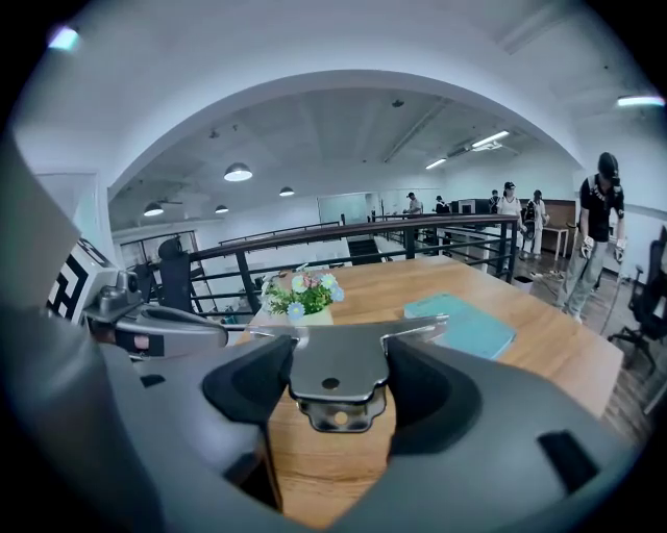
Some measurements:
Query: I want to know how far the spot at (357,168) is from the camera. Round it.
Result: 4.9 m
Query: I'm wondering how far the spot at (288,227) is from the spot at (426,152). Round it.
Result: 5.5 m
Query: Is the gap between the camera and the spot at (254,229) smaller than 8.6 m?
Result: yes
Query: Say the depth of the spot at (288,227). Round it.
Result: 5.4 m
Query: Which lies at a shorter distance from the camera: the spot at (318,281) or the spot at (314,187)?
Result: the spot at (318,281)
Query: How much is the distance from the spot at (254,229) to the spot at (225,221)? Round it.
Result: 1.2 m
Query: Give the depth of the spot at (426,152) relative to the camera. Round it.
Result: 4.2 m
